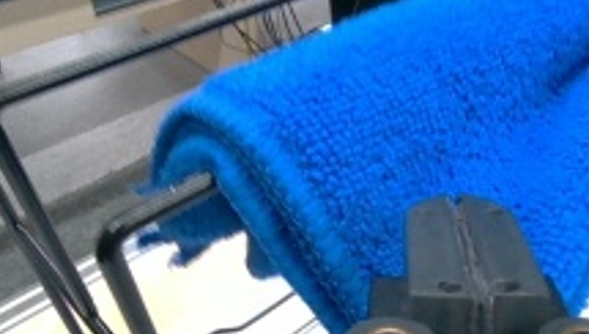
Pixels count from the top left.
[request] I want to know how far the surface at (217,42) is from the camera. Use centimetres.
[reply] 181.8 cm
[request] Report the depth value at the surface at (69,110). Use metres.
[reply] 1.763 m
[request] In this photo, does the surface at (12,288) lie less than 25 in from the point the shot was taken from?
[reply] no
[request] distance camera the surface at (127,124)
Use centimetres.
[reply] 170.3 cm
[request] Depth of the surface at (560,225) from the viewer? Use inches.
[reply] 4.7 in
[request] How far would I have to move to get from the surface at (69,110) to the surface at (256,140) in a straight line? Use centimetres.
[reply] 175.6 cm
